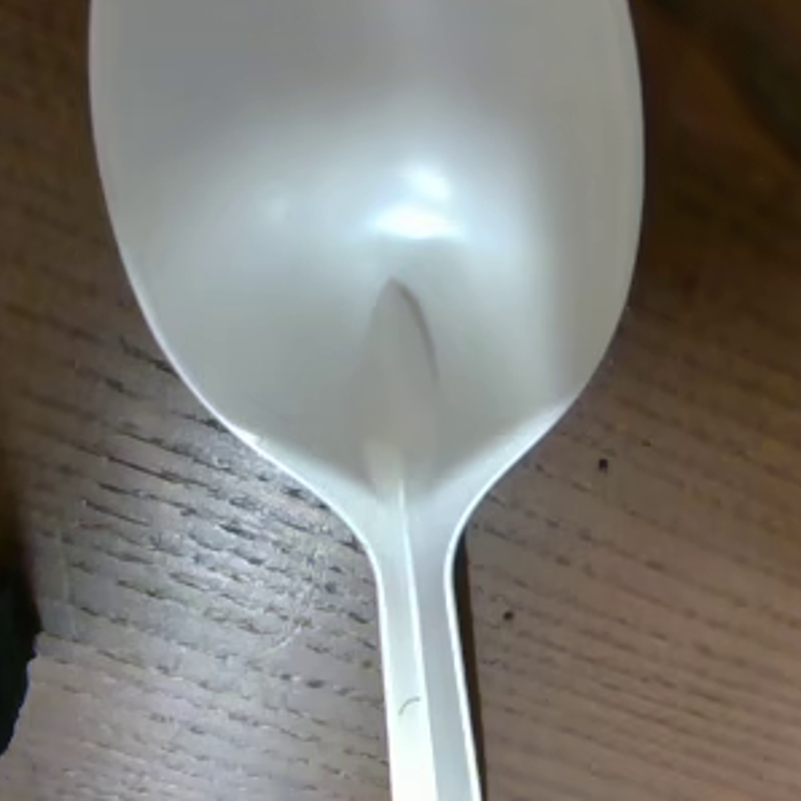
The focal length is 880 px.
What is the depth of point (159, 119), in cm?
7.0
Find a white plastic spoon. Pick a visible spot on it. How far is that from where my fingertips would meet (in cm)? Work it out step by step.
Where the fingertips would meet: pixel (417, 628), depth ≈ 9.5 cm
White plastic spoon: pixel (369, 79), depth ≈ 6.8 cm
Ahead = object depth - fingertip depth = 6.8 - 9.5 = -2.7 cm
Right of the fingertips ≈ -0.3 cm
Down from the fingertips ≈ -5.2 cm
Distance = √(ahead² + right² + down²) = √((-2.7)² + (-0.3)² + (-5.2)²) = 5.9 cm
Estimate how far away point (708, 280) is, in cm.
8.0
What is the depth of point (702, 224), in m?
0.077
